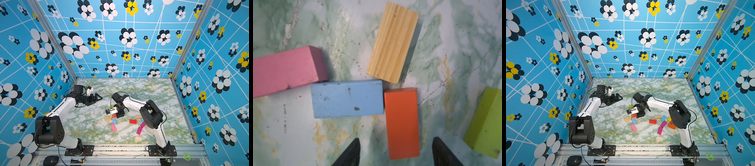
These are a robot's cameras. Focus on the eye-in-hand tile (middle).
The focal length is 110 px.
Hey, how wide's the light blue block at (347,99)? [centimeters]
Approximately 2.9 cm.

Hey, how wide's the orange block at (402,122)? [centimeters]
Approximately 2.9 cm.

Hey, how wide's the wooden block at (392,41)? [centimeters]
Approximately 2.8 cm.

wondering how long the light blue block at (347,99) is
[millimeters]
Around 61 mm, longest side.

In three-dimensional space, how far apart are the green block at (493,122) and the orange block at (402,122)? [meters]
My estimate is 0.088 m.

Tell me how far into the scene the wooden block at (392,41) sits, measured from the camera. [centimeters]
Maybe 9.5 cm.

